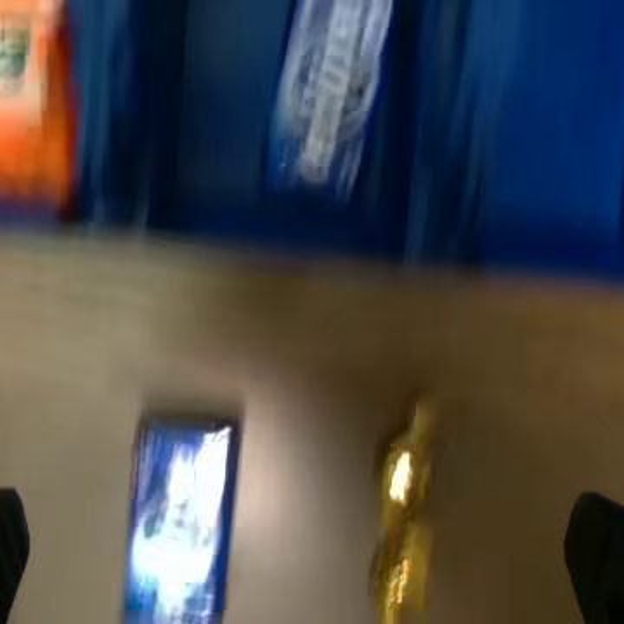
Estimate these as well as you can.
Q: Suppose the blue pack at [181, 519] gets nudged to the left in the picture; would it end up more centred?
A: no
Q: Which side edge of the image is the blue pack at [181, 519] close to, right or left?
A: left
